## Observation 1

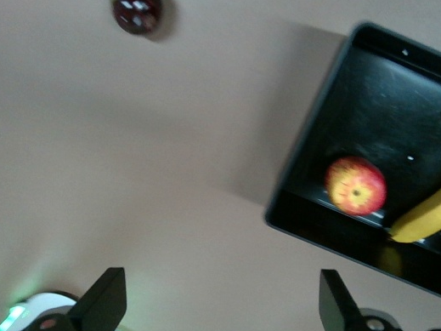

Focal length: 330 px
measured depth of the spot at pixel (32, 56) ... 48.2 cm.
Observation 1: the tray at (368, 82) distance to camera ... 40.4 cm.
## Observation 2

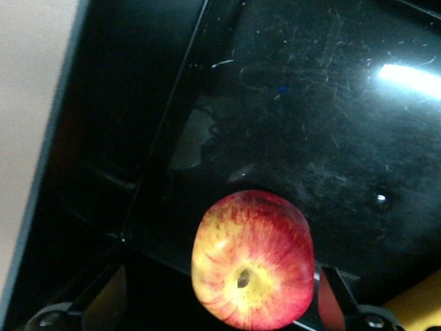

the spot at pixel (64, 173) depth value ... 14.3 cm.
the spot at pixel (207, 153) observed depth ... 21.9 cm.
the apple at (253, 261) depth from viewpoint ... 15.7 cm.
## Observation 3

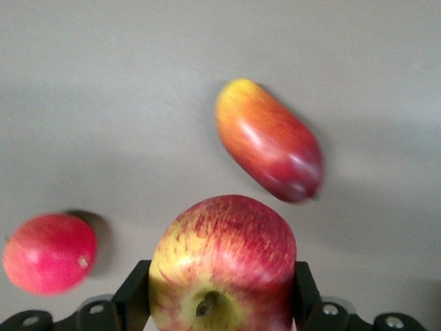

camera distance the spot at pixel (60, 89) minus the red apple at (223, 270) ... 21.5 cm.
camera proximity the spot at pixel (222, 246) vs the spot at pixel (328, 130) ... The spot at pixel (222, 246).
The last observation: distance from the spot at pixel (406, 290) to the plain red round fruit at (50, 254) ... 33.7 cm.
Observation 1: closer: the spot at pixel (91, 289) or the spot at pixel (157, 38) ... The spot at pixel (91, 289).
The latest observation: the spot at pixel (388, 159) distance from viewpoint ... 29.7 cm.
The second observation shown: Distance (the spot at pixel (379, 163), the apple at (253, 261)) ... 10.4 cm.
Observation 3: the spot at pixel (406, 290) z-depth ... 31.2 cm.
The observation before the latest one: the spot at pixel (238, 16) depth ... 19.4 cm.
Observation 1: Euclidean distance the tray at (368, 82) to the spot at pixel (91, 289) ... 39.4 cm.
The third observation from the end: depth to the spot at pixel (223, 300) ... 56.6 cm.
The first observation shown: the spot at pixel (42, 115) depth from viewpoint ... 51.2 cm.
